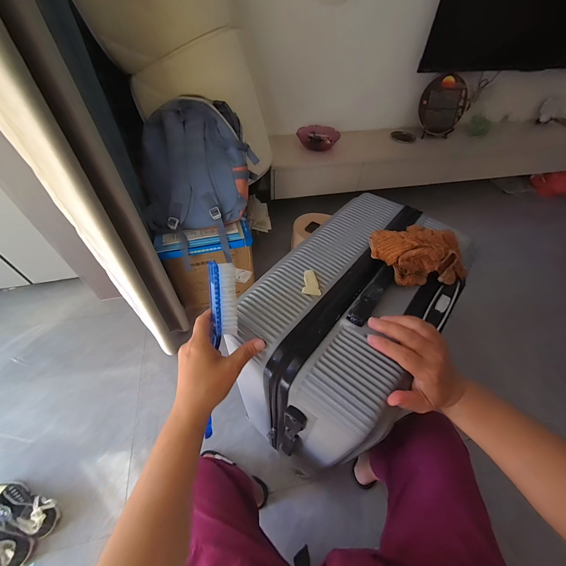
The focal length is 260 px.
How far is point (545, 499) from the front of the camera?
0.282 meters

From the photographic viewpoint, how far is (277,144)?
138.7cm

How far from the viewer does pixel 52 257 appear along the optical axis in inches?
48.81

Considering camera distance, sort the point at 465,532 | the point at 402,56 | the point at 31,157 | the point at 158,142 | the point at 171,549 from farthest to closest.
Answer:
1. the point at 402,56
2. the point at 158,142
3. the point at 31,157
4. the point at 465,532
5. the point at 171,549

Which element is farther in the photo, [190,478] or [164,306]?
[164,306]

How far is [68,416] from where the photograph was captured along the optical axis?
106.7 cm

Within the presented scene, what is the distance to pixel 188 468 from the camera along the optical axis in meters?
0.275

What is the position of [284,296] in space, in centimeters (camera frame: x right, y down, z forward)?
(0.2, 2.1, 39.7)

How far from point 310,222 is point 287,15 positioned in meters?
0.918

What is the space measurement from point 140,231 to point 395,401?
73.2 cm

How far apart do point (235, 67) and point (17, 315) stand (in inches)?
59.85

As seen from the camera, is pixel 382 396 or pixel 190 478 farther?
pixel 382 396

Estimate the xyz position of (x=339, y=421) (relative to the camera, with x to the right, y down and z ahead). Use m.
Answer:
(0.066, 0.164, 0.312)

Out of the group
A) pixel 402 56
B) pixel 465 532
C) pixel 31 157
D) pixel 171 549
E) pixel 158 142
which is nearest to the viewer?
pixel 171 549

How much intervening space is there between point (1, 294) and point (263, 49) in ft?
5.693

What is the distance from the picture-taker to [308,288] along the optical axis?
406mm

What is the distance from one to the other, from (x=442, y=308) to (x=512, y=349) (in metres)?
1.377

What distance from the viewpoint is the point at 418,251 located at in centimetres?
38.0

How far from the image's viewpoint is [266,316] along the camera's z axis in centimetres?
37.4

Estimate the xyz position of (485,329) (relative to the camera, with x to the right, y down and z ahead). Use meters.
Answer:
(1.084, 0.247, 1.412)

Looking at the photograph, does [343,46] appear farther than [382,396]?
Yes

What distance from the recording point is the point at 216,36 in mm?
952

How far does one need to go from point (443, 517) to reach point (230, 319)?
0.477 meters
